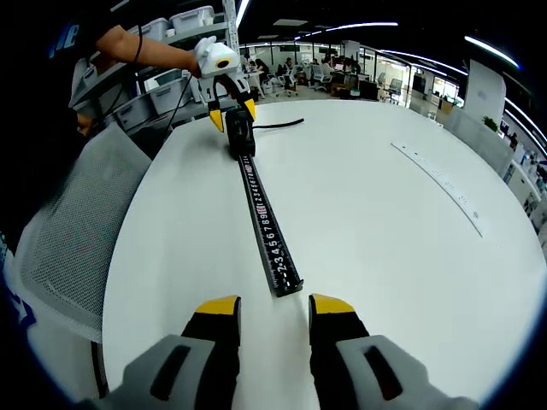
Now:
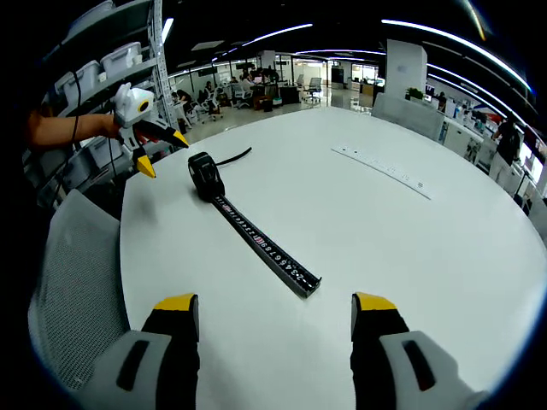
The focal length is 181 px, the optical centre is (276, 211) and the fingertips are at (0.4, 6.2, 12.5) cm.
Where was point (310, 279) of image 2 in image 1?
[291, 277]
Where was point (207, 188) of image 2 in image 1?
[236, 144]
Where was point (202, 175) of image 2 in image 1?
[234, 130]
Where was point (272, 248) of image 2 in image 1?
[269, 223]
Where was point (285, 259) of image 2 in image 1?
[278, 240]
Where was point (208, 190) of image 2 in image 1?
[237, 147]
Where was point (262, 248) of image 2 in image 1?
[259, 219]
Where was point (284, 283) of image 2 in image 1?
[263, 268]
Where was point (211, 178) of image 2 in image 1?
[241, 135]
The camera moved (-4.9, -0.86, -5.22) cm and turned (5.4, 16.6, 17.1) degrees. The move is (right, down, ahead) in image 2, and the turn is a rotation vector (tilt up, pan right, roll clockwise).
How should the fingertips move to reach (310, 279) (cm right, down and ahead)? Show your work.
Same point in image 1: (291, 277)
Lens distortion: small
With the camera's turn undone = (291, 277) rotated by (-5.4, -16.6, -17.1) degrees = (261, 297)
Disparity in x = 261 − 310 = -49 px
Pixels from centre = 261 − 276 = -15 px
Depth = (focal length × move right − pixels from centre × move ahead) / disparity = (181 × (-4.9) − (-15) × (-5.22)) / (-49) = (-886.9 − 78.3) / (-49) = -965.2 / (-49) = 19.7 cm
Right of the camera ≈ 3.9 cm
Down from the camera ≈ 7.9 cm
From the fingertips = (right, down, depth) − fingertips = (3.9, 7.9, 19.7) − (0.4, 6.2, 12.5) = (3.5, 1.7, 7.2) cm
Would closing now pinch that exact spot? no
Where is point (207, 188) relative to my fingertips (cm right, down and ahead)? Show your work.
Same point in image 1: (236, 144)
Lens distortion: small
With the camera's turn undone = (236, 144) rotated by (-5.4, -16.6, -17.1) degrees = (160, 180)
Disparity in x = 160 − 207 = -47 px
Pixels from centre = 160 − 276 = -116 px
Depth = (focal length × move right − pixels from centre × move ahead) / disparity = (181 × (-4.9) − (-116) × (-5.22)) / (-47) = (-886.9 − 605.52) / (-47) = -1492.42 / (-47) = 31.8 cm
Right of the camera ≈ -12.8 cm
Down from the camera ≈ -4.3 cm
From the fingertips = (right, down, depth) − fingertips = (-12.8, -4.3, 31.8) − (0.4, 6.2, 12.5) = (-13.2, -10.5, 19.3) cm
Would closing now pinch that exact spot? no
